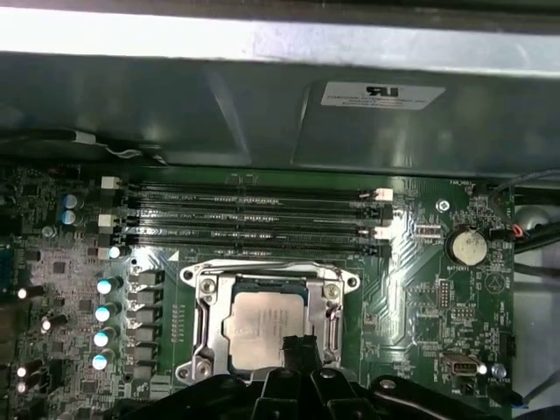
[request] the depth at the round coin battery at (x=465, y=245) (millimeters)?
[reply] The depth is 198 millimeters.
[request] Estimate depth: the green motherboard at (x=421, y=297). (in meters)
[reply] Looks like 0.202 meters.
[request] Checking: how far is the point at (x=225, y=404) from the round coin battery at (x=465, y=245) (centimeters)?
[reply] Straight line: 16.2 centimeters.
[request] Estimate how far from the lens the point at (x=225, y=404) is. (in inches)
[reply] 3.9 inches from the camera.
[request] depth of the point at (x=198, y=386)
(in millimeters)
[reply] Approximately 104 millimeters.
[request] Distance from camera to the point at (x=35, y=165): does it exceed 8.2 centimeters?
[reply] Yes.
